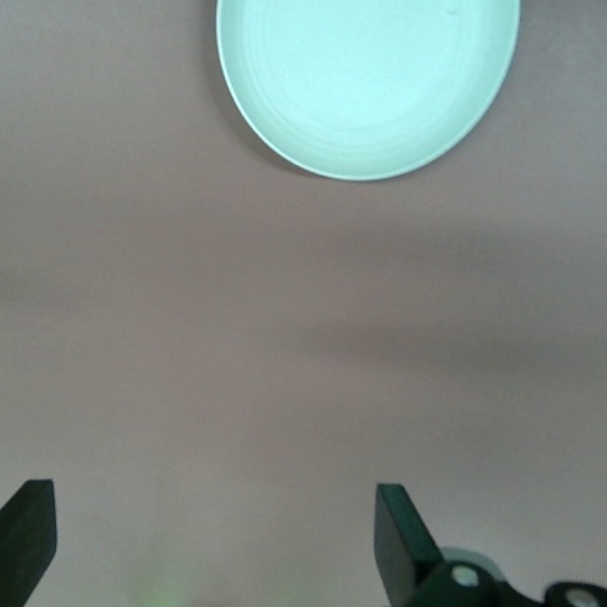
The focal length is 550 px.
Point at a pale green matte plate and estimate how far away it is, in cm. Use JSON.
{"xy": [363, 63], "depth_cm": 43.4}
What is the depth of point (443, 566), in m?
0.11
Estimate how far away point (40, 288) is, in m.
0.50
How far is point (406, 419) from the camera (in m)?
0.55
